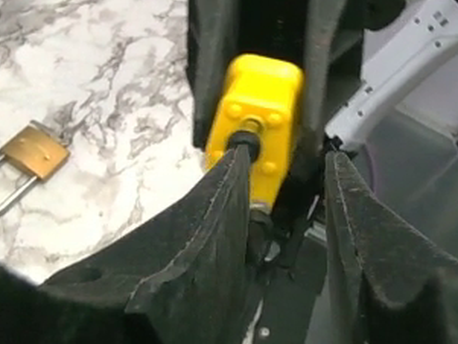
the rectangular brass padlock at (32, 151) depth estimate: 25.1 inches
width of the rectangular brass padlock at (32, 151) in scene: 2.3 inches
